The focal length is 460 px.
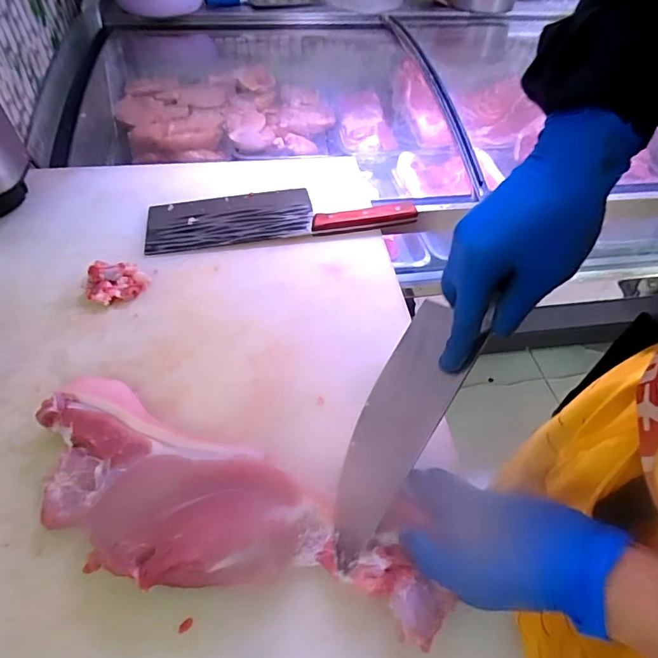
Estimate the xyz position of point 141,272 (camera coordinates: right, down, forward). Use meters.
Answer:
(-0.202, -0.061, 0.496)

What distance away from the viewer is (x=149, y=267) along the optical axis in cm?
52.2

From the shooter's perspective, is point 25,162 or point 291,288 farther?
point 25,162

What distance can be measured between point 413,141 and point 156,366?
101.6cm

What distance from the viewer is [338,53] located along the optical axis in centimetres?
124.8

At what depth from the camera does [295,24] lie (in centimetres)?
119.8

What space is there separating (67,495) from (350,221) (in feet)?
1.330

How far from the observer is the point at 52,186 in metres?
0.629

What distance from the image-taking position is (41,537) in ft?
1.087

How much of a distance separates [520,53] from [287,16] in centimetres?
65.1

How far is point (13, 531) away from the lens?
33.3cm

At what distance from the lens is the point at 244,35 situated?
119.7cm

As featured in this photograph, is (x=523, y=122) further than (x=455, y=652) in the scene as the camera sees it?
Yes

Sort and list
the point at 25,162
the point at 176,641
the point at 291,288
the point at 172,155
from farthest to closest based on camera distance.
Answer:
the point at 172,155
the point at 25,162
the point at 291,288
the point at 176,641

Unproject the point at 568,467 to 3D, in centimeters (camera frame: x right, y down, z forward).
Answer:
(23.3, 13.5, 44.9)

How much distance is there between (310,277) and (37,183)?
1.383ft

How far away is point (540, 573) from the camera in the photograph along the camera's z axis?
0.883 ft

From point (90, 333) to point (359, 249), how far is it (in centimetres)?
30.8

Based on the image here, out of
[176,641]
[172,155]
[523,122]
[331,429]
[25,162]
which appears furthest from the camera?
[523,122]

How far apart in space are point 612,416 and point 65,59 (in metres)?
1.277

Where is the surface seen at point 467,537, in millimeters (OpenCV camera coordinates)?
(91, 136, 300)

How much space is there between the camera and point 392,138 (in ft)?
4.021

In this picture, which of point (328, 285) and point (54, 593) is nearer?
point (54, 593)
